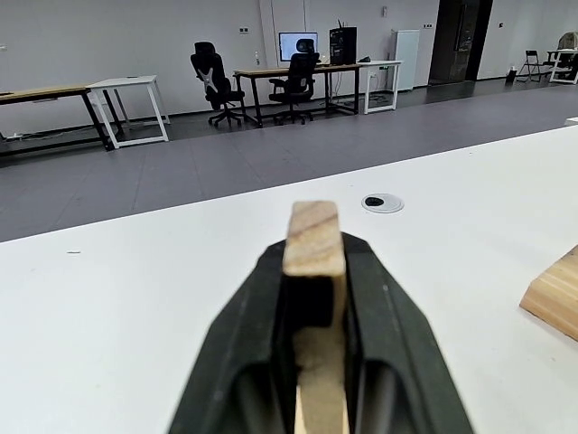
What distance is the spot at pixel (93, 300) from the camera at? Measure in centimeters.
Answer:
It's 25.7 cm away.
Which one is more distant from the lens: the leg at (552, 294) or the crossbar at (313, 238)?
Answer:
The leg is the farther one.
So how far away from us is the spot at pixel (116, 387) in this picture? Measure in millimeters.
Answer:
About 189 mm.
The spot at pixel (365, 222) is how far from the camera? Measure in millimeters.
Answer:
Roughly 345 mm from the viewpoint.
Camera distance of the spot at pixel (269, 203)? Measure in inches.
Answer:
About 15.7 in.
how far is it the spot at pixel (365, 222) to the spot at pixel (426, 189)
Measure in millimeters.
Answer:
Close to 135 mm.
